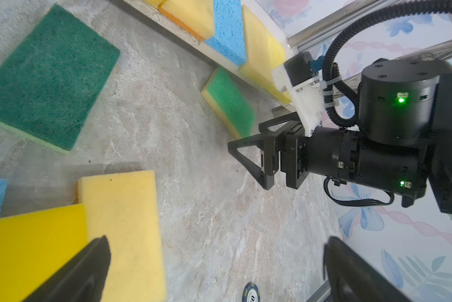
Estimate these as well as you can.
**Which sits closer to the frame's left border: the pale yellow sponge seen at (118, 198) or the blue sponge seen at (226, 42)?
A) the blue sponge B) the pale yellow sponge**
B)

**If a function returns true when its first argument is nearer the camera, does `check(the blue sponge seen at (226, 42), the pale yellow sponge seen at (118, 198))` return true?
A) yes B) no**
B)

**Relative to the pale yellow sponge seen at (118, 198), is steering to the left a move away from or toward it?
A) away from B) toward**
B)

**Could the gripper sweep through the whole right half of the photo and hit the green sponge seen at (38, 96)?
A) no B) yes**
A)

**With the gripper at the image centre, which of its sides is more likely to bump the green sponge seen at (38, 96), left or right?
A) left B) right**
A)

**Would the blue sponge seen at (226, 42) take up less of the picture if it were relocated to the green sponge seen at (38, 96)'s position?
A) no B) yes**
A)

